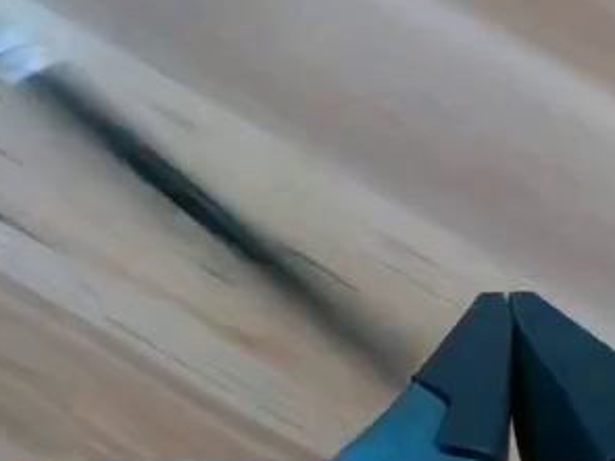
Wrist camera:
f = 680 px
Between the surface at (x=597, y=257) and the surface at (x=299, y=44), how far is it? 8.1 centimetres
Range to the brush at pixel (x=159, y=180)? 16.0 centimetres
i need the depth for the surface at (x=597, y=257) 14.1 centimetres
Camera distance of the surface at (x=372, y=326)? 15.3 centimetres
Determine whether the surface at (x=242, y=74) is positioned at a distance of less than 7 centimetres from the camera. Yes or no? no
